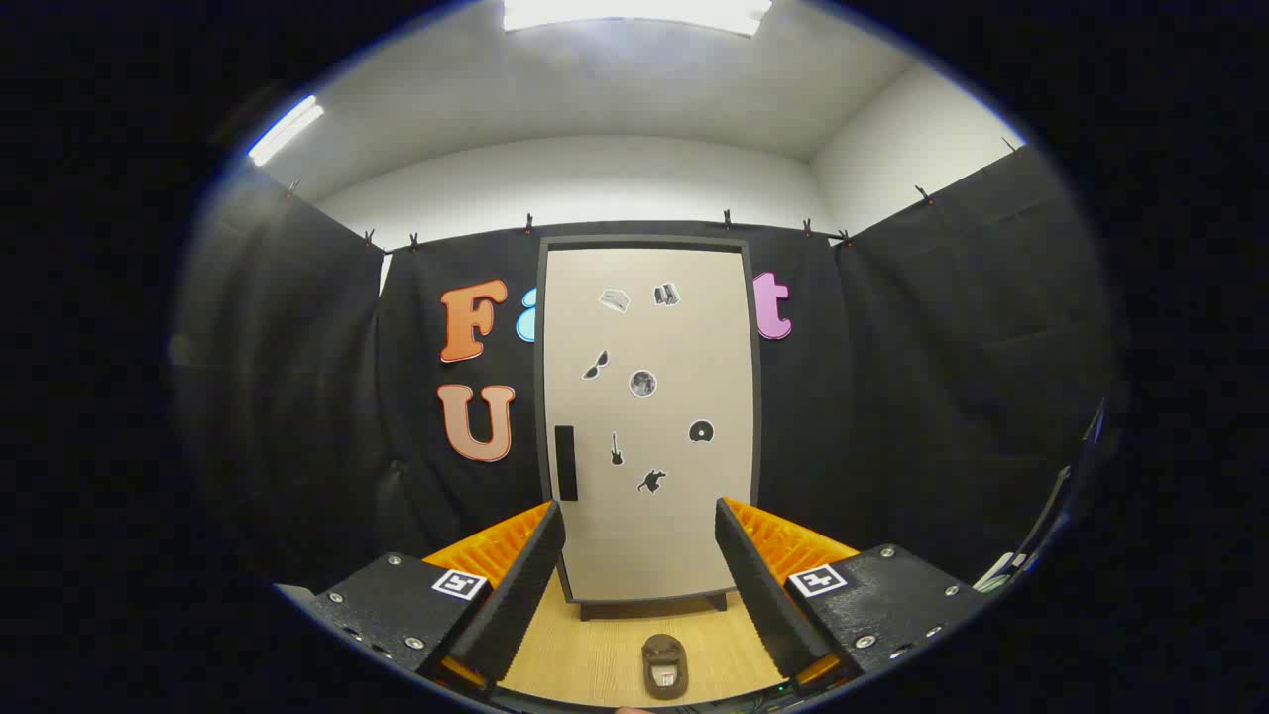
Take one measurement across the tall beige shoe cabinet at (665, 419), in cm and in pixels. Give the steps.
True span ≈ 26.0 cm
Edge pixels: (545, 422), (754, 418)
Span in the image = √((754 - 545)² + (422 - 418)²) = 209 px
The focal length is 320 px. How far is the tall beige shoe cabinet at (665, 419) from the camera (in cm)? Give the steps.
Distance = focal length × true span / span in the image = 320 × 26.0 / 209 = 39.8 cm
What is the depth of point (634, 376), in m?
0.384
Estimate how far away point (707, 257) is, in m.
0.408
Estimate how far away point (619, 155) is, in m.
1.264
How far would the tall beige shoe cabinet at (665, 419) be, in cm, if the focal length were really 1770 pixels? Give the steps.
Distance = focal length × true span / span in the image = 1770 × 26.0 / 209 = 220.2 cm
